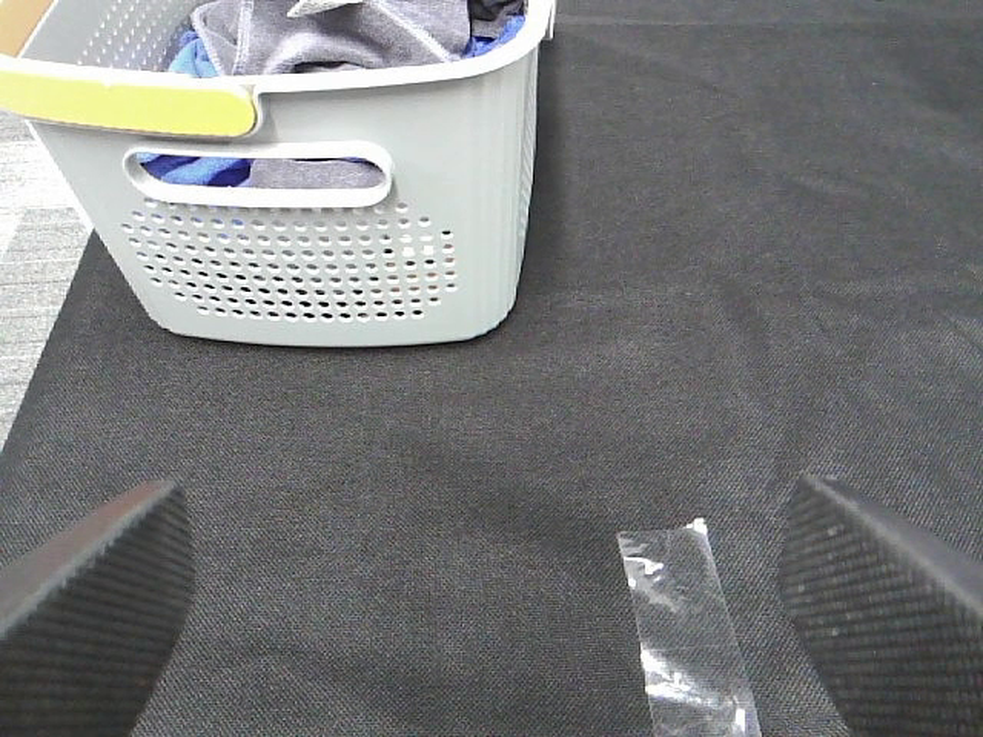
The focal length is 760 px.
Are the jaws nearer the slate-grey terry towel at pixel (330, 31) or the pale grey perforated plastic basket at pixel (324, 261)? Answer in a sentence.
Of the slate-grey terry towel at pixel (330, 31) and the pale grey perforated plastic basket at pixel (324, 261), the one with less distance to the fingertips is the pale grey perforated plastic basket.
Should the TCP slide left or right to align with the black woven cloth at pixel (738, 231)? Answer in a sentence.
From the hand's current position, the black woven cloth at pixel (738, 231) is to the right.
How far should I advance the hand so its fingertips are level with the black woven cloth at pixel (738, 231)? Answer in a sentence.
Looking down the gripper's axis, the fingertips are behind the black woven cloth at pixel (738, 231) by 40.0cm.
